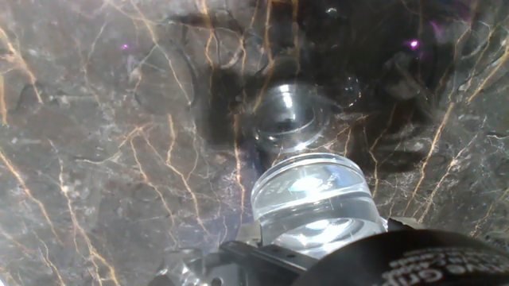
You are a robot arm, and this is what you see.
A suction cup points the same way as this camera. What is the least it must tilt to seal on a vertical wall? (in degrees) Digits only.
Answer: 48
